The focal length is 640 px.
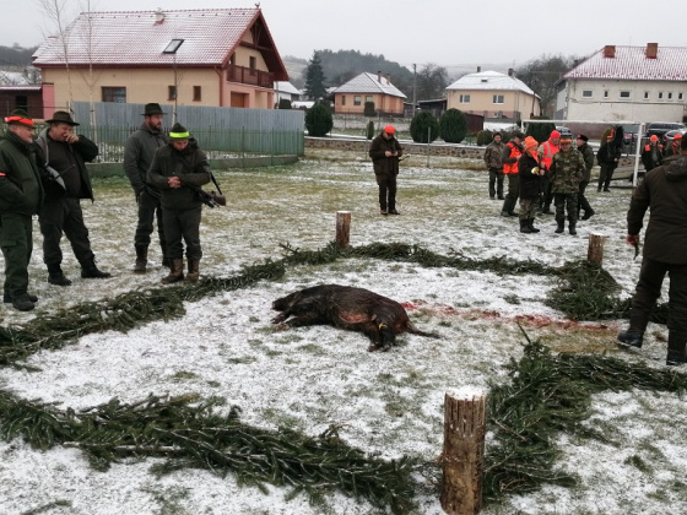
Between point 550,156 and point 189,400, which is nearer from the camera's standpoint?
point 189,400

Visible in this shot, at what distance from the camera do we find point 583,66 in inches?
1929

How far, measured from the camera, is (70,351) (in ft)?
16.7

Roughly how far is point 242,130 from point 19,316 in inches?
699

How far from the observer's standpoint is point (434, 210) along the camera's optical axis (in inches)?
532

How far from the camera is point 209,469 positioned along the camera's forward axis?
348cm

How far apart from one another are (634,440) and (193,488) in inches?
102

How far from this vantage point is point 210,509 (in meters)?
3.14

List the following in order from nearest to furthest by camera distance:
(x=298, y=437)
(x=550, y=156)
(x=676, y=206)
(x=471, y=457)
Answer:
1. (x=471, y=457)
2. (x=298, y=437)
3. (x=676, y=206)
4. (x=550, y=156)

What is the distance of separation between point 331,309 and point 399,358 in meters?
0.88

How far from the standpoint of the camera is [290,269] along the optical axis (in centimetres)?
796

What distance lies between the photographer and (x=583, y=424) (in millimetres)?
4027

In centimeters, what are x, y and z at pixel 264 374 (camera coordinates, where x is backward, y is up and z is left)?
(-472, -86, 58)

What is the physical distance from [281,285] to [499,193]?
10055mm

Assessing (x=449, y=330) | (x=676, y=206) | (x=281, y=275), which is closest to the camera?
(x=676, y=206)

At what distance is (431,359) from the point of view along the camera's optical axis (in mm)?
5088

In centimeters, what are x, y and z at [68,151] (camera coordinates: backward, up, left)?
(-692, 113, 294)

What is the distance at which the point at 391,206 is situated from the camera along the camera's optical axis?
12.6 metres

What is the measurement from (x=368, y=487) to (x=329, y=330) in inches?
97.3

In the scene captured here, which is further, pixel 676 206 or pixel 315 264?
pixel 315 264

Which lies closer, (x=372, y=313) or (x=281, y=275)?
(x=372, y=313)

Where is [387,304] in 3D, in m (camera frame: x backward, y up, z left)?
(-5.54, -0.41, -0.38)

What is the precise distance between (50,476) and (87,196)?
14.2 ft
